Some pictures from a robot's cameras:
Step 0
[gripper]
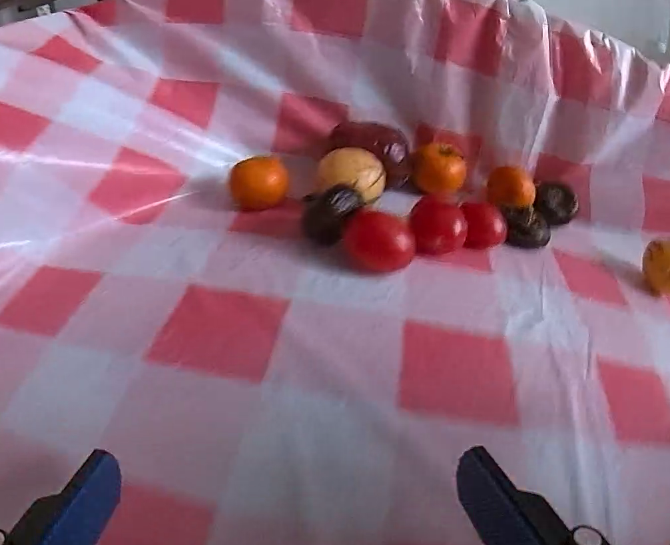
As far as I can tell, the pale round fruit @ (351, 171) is 25.6 centimeters from the camera.
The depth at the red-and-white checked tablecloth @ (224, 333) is 18.5 centimeters.
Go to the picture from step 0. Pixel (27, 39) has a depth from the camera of 22.7 centimeters.
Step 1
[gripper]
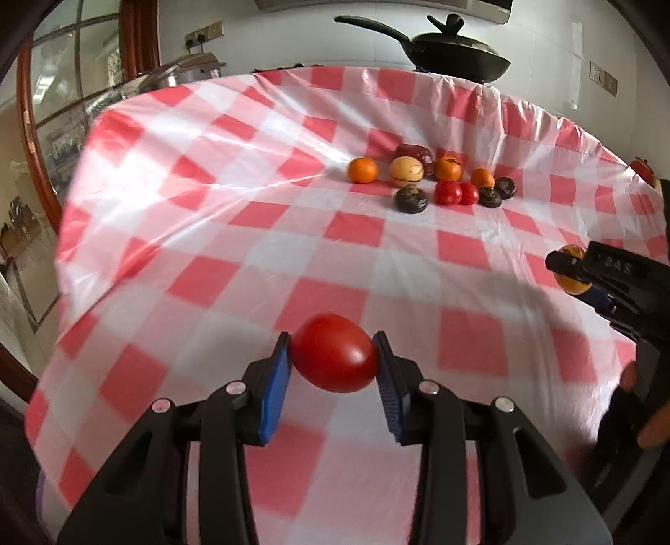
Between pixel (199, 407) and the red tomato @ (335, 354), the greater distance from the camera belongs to the red tomato @ (335, 354).
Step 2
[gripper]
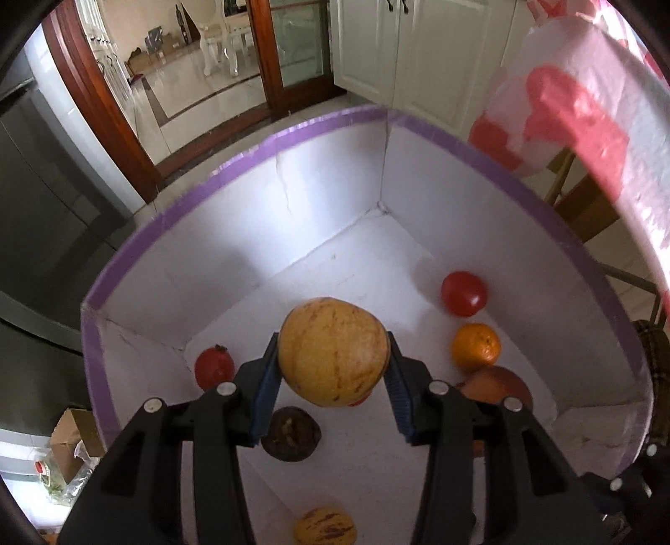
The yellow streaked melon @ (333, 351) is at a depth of 8.5 centimeters.
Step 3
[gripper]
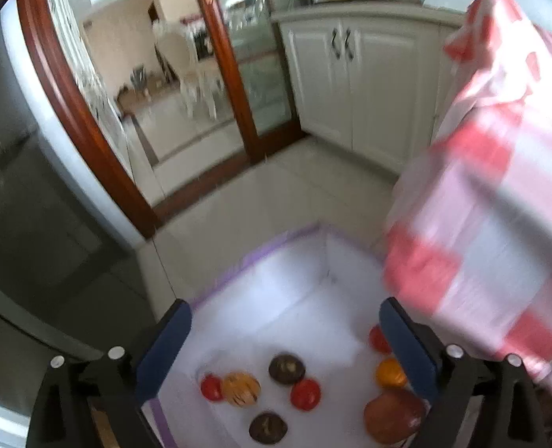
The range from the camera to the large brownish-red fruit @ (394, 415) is 14.1 centimeters.
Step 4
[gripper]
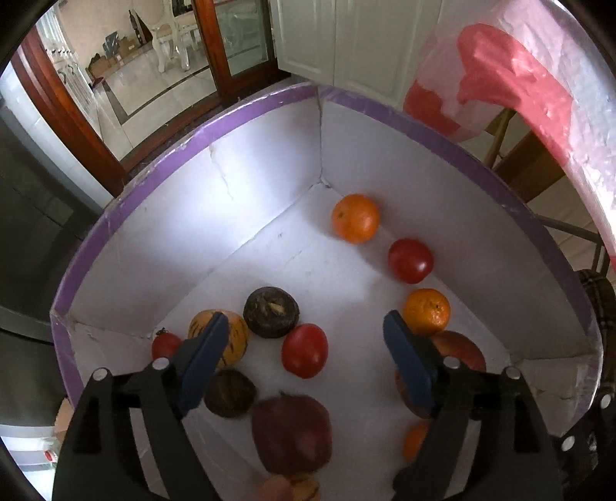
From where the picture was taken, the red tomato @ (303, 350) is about 14.9 centimeters away.
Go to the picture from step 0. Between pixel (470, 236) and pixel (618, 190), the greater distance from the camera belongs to pixel (618, 190).
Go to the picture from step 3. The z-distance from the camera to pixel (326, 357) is 24.3 centimeters.
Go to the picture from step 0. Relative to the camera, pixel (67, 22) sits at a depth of 26.9 centimeters.
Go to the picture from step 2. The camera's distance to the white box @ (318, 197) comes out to 18.6 centimeters.
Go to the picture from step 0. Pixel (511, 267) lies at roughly 25.2 centimeters from the camera.
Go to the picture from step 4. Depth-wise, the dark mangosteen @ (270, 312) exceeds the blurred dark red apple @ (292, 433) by 5.0 centimeters.
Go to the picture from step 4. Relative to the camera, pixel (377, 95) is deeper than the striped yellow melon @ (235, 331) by 58.3 centimeters.
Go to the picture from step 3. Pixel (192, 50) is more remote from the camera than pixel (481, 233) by 143.9 centimeters.
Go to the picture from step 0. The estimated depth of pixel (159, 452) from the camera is 13.2 centimeters.
